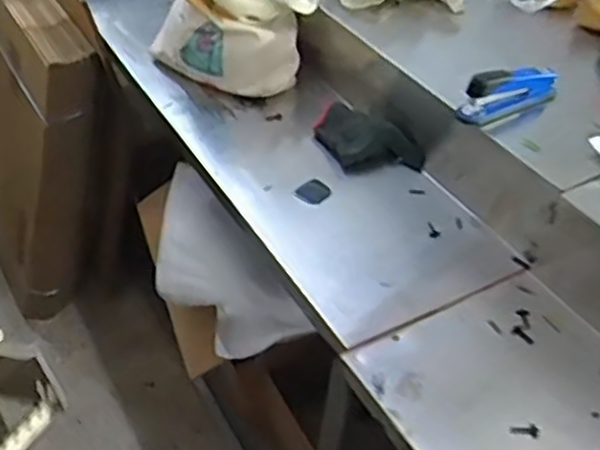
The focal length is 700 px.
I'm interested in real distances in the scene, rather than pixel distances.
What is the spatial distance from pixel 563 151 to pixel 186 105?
2.002ft

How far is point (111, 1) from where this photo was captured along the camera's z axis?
5.425 feet

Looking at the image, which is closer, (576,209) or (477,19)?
(576,209)

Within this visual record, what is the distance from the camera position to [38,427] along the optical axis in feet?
1.591

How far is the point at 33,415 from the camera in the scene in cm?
48.7

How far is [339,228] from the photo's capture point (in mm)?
1009

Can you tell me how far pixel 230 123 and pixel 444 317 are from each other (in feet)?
1.639

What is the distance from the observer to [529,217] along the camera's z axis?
3.097 ft

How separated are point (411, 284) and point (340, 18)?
0.488 meters

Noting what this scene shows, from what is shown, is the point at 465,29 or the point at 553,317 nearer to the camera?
the point at 553,317

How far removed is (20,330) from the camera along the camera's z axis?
69.57 inches

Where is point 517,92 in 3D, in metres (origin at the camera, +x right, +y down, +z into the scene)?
(0.299, -0.185, 1.025)

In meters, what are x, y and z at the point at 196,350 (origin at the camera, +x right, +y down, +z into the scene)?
(-0.193, 0.234, 1.299)

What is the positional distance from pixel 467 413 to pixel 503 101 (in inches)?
17.56

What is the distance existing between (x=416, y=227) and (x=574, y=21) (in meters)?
0.455

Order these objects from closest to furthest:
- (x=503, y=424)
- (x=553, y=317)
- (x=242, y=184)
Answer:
(x=503, y=424) < (x=553, y=317) < (x=242, y=184)

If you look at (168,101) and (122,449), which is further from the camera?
(122,449)

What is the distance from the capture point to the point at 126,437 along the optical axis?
159.7cm

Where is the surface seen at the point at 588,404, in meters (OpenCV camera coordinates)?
(0.321, 0.202, 0.837)

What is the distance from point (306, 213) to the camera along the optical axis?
1045 mm

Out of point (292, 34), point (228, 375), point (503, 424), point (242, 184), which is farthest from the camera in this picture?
point (228, 375)

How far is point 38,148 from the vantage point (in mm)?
1566

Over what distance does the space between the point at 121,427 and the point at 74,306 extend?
374mm
